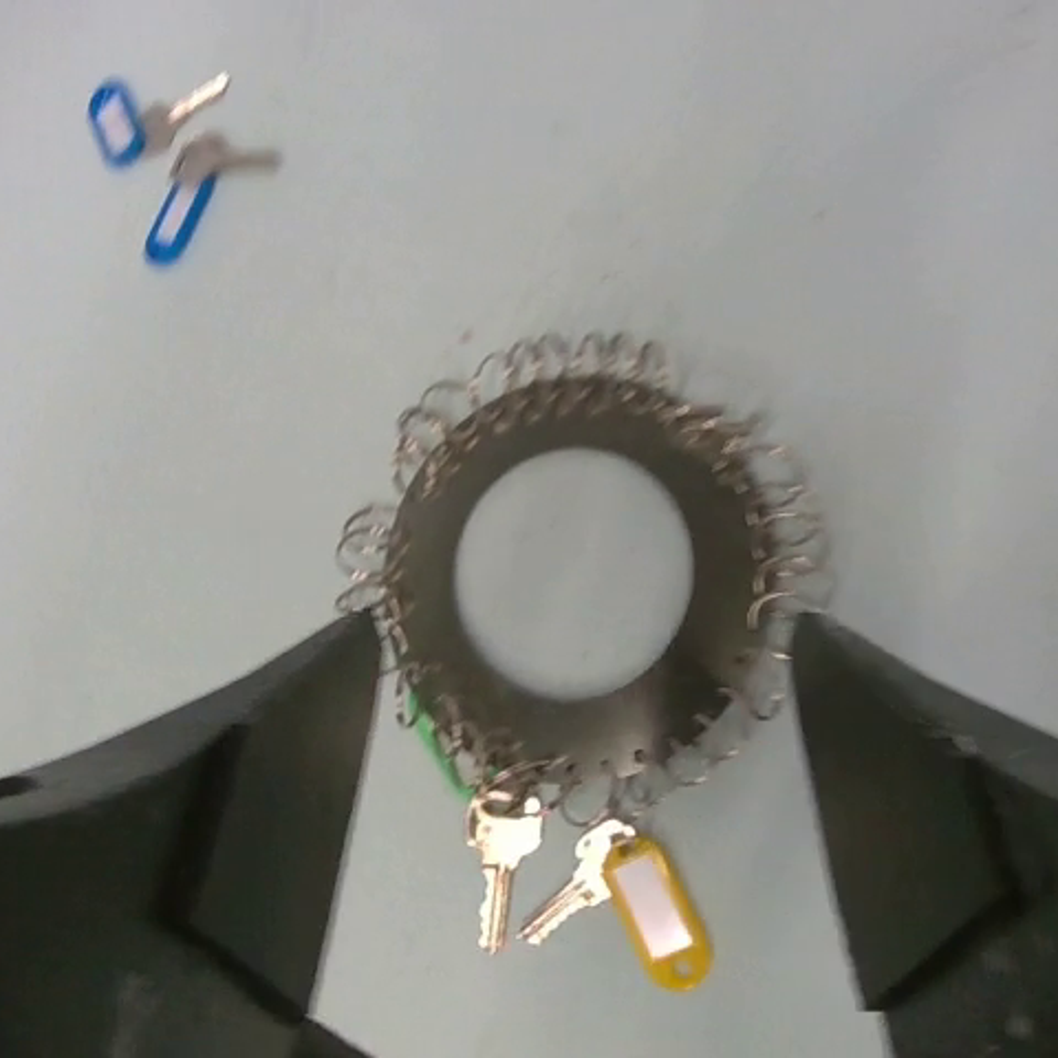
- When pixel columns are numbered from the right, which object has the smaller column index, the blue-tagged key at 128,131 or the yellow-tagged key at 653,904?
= the yellow-tagged key
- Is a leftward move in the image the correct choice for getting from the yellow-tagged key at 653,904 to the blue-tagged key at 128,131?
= yes
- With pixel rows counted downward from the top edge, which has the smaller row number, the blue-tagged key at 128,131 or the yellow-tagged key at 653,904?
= the blue-tagged key
